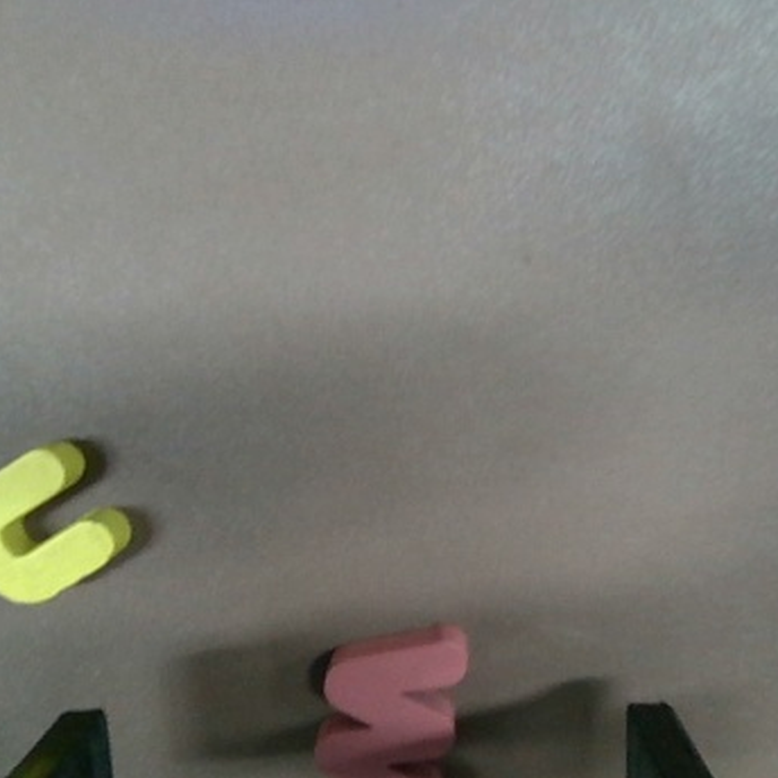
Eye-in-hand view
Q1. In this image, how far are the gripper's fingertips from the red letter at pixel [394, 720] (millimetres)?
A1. 11 mm.

